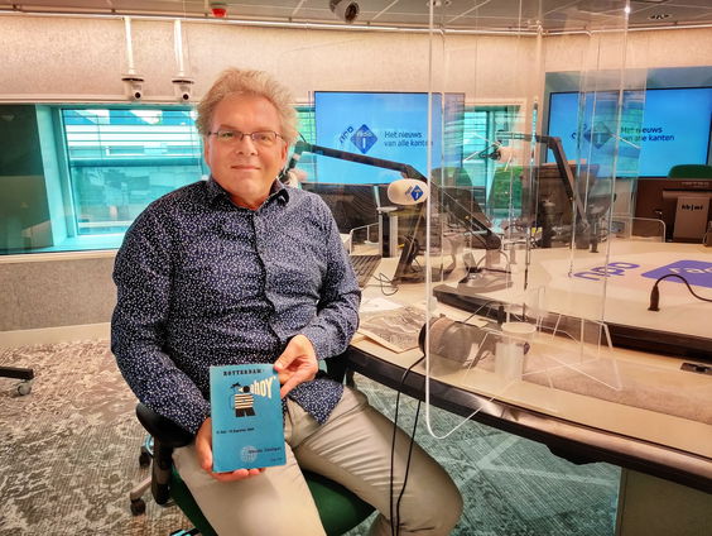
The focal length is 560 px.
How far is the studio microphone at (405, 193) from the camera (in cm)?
175.0
